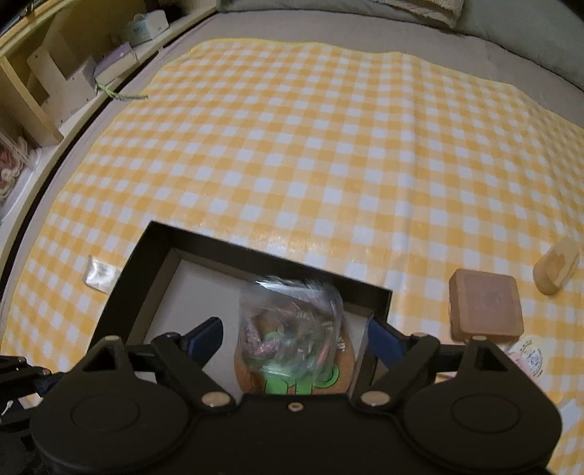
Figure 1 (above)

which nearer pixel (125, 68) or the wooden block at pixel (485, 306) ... The wooden block at pixel (485, 306)
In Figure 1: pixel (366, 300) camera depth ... 19 centimetres
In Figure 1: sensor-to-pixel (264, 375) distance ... 20 centimetres
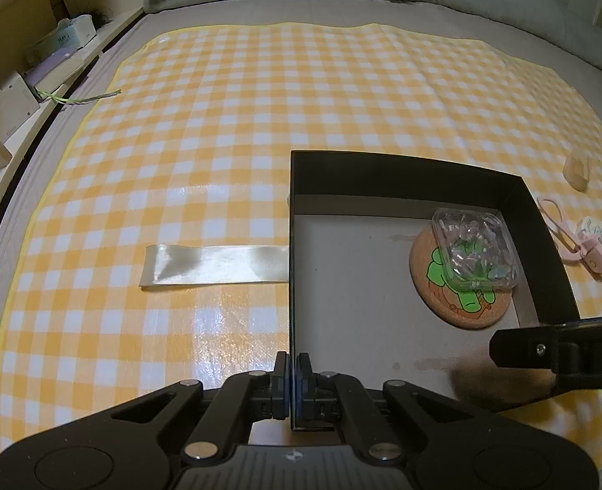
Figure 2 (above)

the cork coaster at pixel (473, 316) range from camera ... 20 centimetres
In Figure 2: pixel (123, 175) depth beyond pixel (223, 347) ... 8 centimetres
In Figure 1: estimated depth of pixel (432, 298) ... 22 centimetres
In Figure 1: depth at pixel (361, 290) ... 18 centimetres
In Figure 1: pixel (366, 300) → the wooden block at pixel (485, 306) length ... 11 centimetres
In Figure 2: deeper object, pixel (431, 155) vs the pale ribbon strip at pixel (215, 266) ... Pixel (431, 155)
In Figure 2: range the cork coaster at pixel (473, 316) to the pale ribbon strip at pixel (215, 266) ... 20 centimetres
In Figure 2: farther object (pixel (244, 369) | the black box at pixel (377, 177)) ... The black box at pixel (377, 177)
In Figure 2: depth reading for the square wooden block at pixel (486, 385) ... 18 centimetres
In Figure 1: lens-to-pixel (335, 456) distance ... 4 centimetres
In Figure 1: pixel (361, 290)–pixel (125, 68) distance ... 64 centimetres
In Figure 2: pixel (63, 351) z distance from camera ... 18 centimetres
